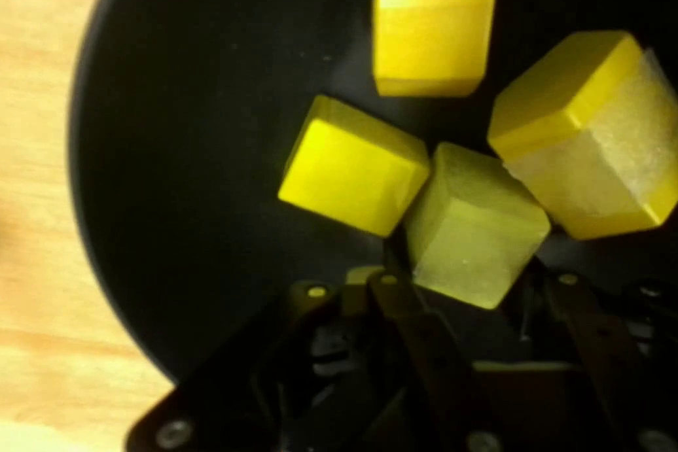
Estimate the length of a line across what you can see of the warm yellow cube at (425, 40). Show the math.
Actual span ≈ 2.7 cm
Opposite edges: (372, 40), (489, 40)
Span in pixels = 489 - 372 = 117 px
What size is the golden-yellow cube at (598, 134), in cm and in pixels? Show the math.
Actual span ≈ 5.2 cm
Opposite edges: (537, 61), (668, 217)
Span in pixels = √((668 - 537)² + (217 - 61)²) = 204 px
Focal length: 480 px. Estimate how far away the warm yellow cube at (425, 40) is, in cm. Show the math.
Distance = focal length · actual span / span in pixels = 480 · 2.7 / 117 = 11.1 cm
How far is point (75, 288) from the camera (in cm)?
20.1
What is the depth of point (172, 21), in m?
0.102
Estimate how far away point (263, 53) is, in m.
0.130
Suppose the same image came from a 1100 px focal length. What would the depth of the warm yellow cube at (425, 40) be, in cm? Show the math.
Distance = focal length · actual span / span in pixels = 1100 · 2.7 / 117 = 25.4 cm
